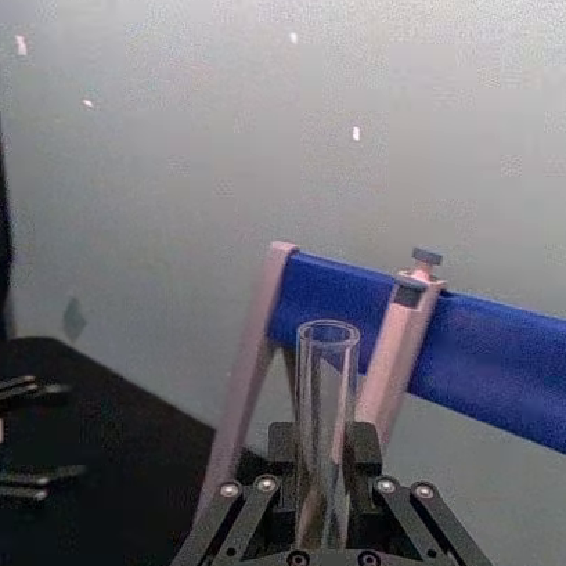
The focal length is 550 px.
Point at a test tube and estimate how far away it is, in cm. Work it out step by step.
Pixel: (325, 379)
Opposite edges: (296, 433), (346, 435)
Span in pixels = sqrt((346 - 296)^2 + (435 - 433)^2) = 50 px
Real span: about 1.3 cm
Depth = focal length * real span / span in pixels = 550 * 1.3 / 50 = 14.3 cm
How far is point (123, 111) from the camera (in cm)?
70.3
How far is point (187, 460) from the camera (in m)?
0.603
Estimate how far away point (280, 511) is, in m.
0.130
